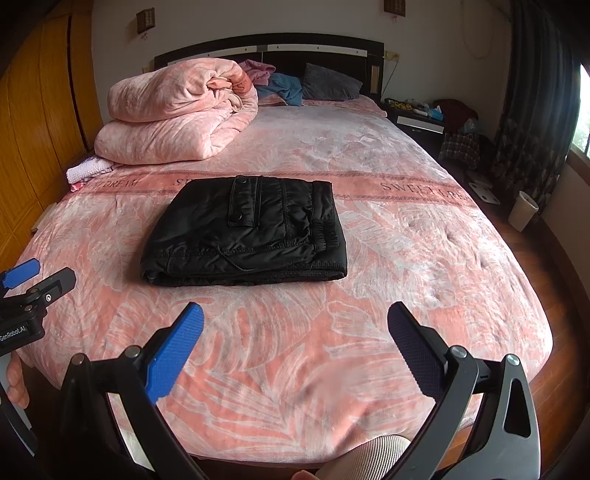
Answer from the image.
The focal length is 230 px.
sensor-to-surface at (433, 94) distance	126.0 centimetres
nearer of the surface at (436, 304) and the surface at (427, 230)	the surface at (436, 304)
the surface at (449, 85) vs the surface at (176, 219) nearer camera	the surface at (176, 219)
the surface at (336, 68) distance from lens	125.7 centimetres
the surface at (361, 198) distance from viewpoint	48.3 centimetres
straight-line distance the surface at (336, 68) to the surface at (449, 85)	94.6 centimetres
